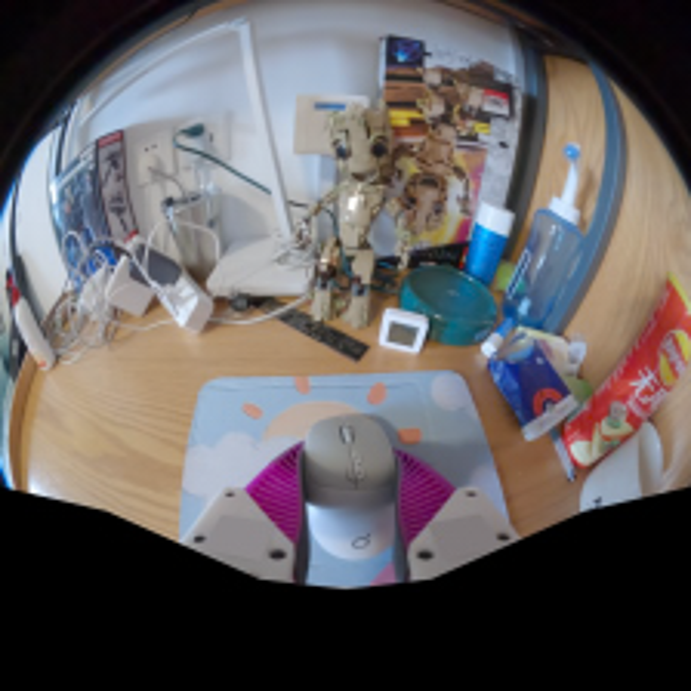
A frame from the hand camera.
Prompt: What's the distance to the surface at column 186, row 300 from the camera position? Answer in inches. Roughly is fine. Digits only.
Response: 10

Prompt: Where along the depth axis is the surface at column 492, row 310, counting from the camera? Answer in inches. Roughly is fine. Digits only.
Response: 11

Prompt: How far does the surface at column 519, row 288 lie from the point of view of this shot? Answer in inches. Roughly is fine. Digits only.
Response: 11

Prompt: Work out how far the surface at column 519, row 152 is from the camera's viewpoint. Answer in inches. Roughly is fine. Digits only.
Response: 9

